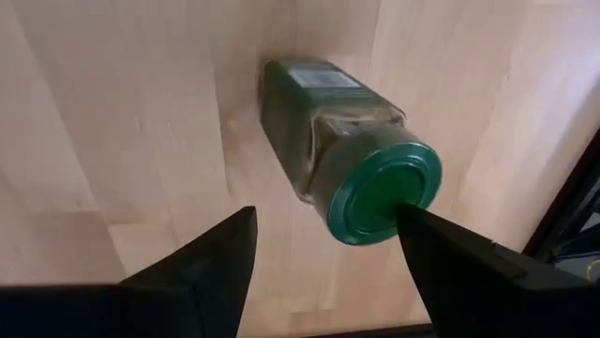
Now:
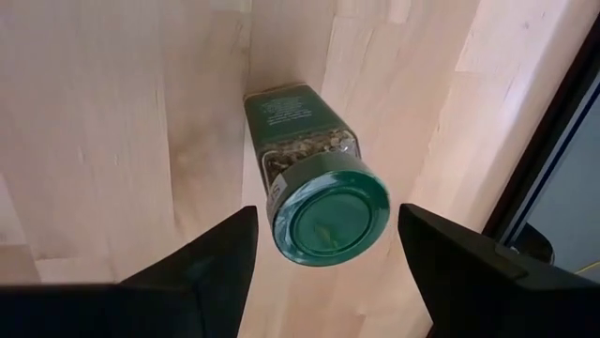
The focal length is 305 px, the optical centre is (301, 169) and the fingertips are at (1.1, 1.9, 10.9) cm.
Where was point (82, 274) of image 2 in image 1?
[147, 239]
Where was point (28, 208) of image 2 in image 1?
[97, 177]
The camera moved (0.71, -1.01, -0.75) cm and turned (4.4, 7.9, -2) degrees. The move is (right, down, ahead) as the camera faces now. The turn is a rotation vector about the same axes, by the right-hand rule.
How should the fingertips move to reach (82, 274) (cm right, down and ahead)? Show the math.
In image 1: (147, 239)
Lens distortion: small
Corrected for the turn = (147, 239) rotated by (-4.4, -7.9, 2) degrees = (83, 265)
Disparity in y = 265 − 274 = -9 px, too small to triangulate
Estimated depth ≈ 22.4 cm
Right of the camera ≈ -16.4 cm
Down from the camera ≈ 7.8 cm
From the fingertips = (right, down, depth) − fingertips = (-16.4, 7.8, 22.4) − (1.1, 1.9, 10.9) = (-17.5, 5.9, 11.5) cm
Would closing now pinch that exact spot? no
